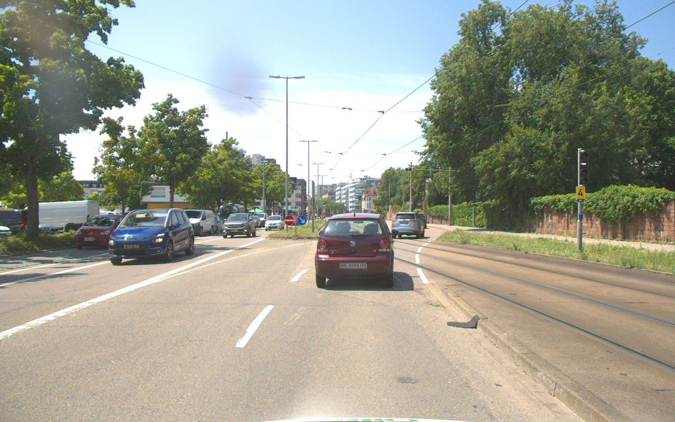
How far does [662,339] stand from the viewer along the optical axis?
6.51m

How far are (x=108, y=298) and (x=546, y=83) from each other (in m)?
45.5

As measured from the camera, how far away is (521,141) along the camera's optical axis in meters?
40.5

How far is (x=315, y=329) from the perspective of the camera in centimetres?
750

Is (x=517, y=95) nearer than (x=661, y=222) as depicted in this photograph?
No

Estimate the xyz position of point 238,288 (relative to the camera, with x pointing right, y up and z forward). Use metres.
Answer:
(-2.10, -1.55, 11.40)

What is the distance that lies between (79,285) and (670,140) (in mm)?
69249

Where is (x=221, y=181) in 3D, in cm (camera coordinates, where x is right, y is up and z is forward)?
(-1183, 243, 5509)

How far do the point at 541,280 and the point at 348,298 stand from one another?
481 centimetres

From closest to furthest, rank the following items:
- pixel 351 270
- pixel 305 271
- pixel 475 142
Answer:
1. pixel 351 270
2. pixel 305 271
3. pixel 475 142

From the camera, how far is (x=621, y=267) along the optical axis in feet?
50.3

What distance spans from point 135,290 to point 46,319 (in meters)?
3.11

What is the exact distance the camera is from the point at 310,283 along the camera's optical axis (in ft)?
40.2

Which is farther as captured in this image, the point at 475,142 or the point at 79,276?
the point at 475,142

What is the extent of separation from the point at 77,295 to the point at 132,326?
11.8 ft

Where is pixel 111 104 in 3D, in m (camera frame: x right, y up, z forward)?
(-10.01, 4.22, 24.51)

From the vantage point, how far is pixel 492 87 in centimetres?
4802

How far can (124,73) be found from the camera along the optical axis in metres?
25.6

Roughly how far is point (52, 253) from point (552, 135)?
3252cm

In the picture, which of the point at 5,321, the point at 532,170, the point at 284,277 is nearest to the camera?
the point at 5,321

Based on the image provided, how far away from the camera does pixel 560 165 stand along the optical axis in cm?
3981

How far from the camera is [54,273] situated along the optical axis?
15.5 m
